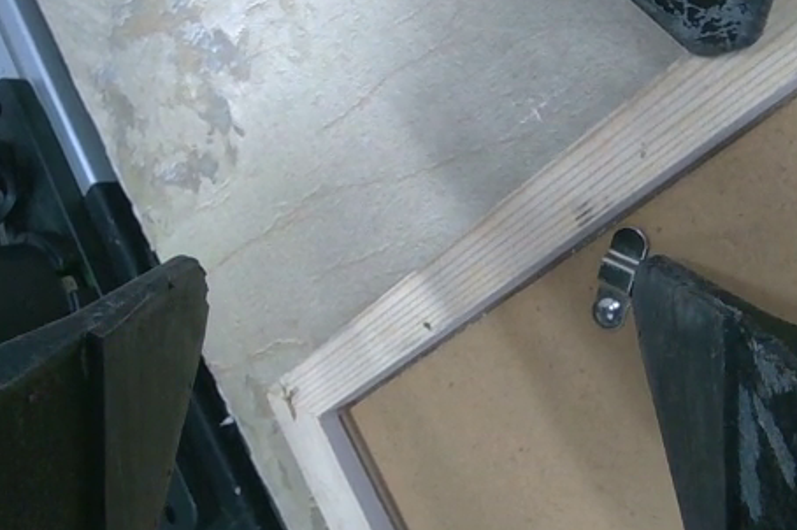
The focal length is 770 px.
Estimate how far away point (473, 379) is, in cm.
18.2
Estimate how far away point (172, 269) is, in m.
0.134
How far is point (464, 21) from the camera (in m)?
0.189
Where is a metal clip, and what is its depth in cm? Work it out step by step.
Location: (624, 258)
Edge pixels: (601, 325), (633, 228)
Span in the image = sqrt((633 - 601)^2 + (325 - 228)^2) = 102 px
Physical span: about 2.2 cm
Distance = focal length * physical span / span in the image = 770 * 2.2 / 102 = 16.6 cm
